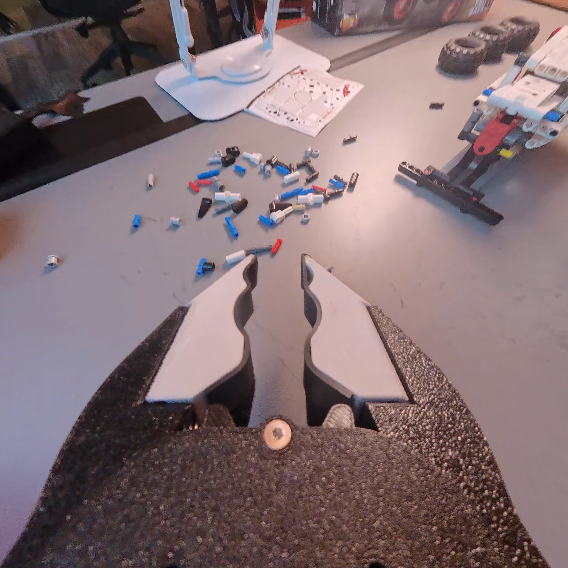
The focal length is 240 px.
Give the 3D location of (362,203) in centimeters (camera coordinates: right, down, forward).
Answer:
(7.7, -7.9, 23.2)

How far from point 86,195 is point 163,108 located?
0.546 ft

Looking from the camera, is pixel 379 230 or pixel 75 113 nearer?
pixel 379 230

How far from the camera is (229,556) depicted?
0.122 feet

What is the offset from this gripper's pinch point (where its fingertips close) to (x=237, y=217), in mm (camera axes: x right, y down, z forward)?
(-44, -49, 76)

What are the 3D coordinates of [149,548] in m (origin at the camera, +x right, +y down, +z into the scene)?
(-0.021, 0.042, 0.038)

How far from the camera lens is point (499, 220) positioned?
203 millimetres

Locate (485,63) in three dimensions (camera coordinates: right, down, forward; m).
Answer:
(0.292, -0.319, 0.345)

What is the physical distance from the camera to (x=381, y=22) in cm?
39.3

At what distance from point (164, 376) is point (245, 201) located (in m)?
0.19

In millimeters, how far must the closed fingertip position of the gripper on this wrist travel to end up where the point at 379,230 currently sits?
113

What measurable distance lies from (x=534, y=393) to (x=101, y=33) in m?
3.55

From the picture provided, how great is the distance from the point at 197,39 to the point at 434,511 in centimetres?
284.7

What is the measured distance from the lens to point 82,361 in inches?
6.72

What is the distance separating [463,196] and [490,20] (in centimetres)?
46.2

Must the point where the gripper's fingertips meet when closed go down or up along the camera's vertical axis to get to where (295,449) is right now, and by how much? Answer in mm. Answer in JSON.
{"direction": "down", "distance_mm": 49}

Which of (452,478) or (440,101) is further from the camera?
(440,101)

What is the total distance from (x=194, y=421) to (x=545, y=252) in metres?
0.29

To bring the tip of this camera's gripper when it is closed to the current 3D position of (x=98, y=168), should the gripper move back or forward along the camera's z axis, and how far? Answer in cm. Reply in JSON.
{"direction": "forward", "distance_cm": 11.3}

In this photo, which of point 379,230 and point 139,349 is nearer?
point 139,349

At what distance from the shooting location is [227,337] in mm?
81

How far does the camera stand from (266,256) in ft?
0.68

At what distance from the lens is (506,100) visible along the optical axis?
0.593ft

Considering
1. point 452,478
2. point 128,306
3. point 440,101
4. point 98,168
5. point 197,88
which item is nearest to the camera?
point 452,478

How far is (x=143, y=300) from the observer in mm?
191

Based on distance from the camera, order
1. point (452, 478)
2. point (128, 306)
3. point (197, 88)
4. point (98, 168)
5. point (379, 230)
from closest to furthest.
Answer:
point (452, 478), point (128, 306), point (379, 230), point (98, 168), point (197, 88)

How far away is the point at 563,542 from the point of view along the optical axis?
122 millimetres
